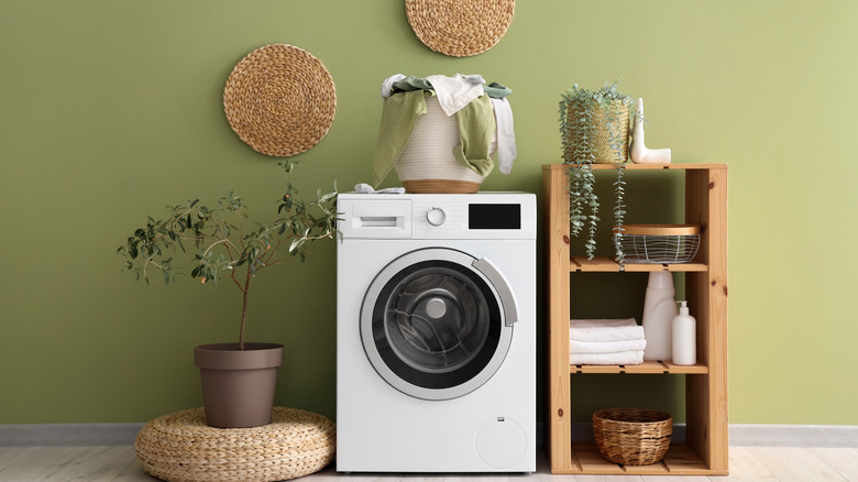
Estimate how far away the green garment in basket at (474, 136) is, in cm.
265.0
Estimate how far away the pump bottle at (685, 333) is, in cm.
270.5
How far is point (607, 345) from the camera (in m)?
2.678
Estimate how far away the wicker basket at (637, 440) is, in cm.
268.0
